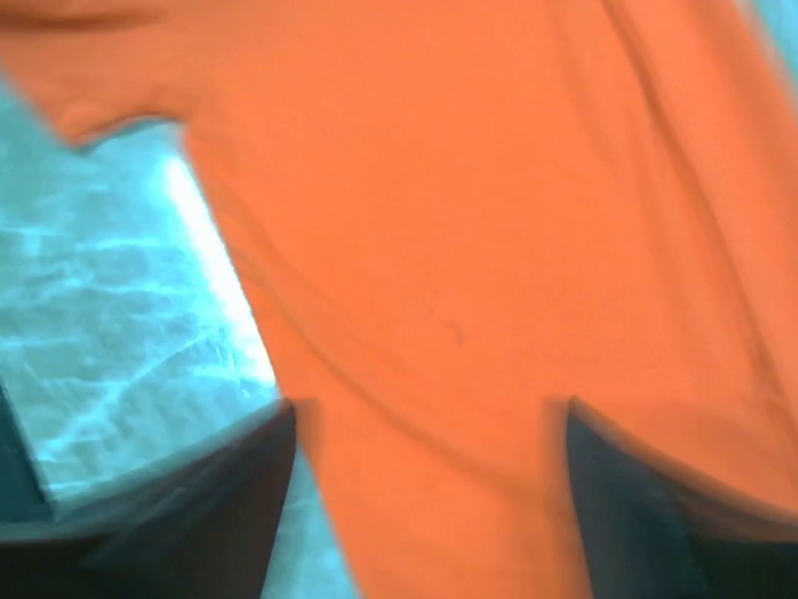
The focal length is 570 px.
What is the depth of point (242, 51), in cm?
34.3
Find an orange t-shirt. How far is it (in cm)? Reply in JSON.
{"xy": [492, 209], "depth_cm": 33.2}
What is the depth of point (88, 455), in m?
0.33
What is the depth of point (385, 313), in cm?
32.8
